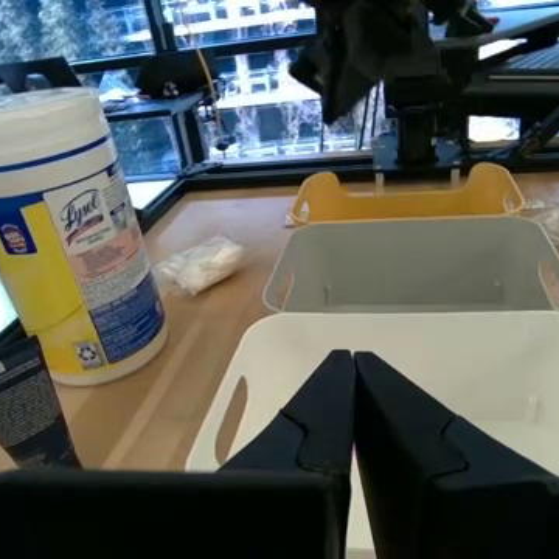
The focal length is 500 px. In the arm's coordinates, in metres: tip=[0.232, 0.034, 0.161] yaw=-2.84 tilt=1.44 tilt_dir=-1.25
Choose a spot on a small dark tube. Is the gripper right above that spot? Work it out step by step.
Small dark tube: at (3, 385)
Going straight down, the gripper lands: below the image
Error right in the image ≈ -0.185 m
Error up in the image ≈ 0.129 m
Image right, in the arm's axes = (cos(yaw), sin(yaw)) = (cos(-2.84), sin(-2.84)) = (-0.955, -0.297)
Image up, in the arm's axes = (-sin(yaw), cos(yaw)) = (0.297, -0.955)
Move = error right × image right + error up × image up = -0.185 × (-0.955, -0.297) + 0.129 × (0.297, -0.955) = (0.215, -0.068) m
Goal = tip + move = (0.232, 0.034) + (0.215, -0.068) = (0.447, -0.034) m
Distance to move = √(0.215² + (-0.068)²) = 0.225 m
Lined up (within 0.02 m)? 0.225 ≥ 0.02, so no
